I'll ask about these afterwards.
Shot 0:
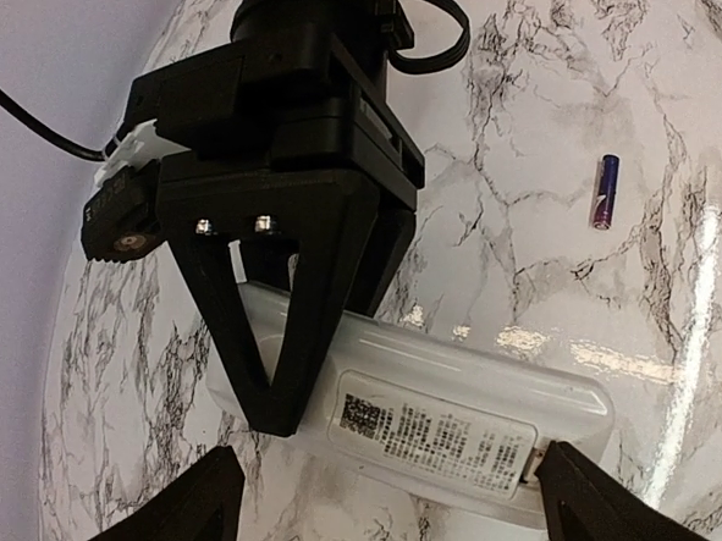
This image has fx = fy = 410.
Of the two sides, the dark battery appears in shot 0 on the right.
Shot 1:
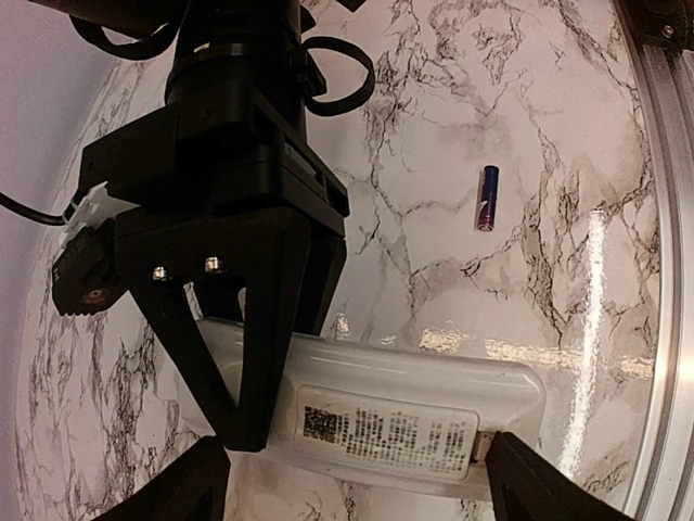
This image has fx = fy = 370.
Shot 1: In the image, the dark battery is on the right.
